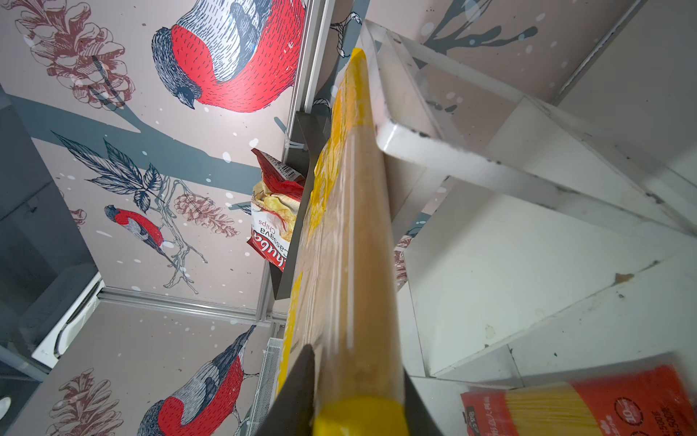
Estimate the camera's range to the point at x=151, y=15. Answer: about 375 mm
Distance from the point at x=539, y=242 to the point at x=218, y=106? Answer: about 531 mm
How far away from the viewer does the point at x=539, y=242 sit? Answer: about 225 mm
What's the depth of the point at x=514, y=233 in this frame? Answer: about 251 mm
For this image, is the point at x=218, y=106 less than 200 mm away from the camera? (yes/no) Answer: no
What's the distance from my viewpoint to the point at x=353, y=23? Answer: about 375 mm
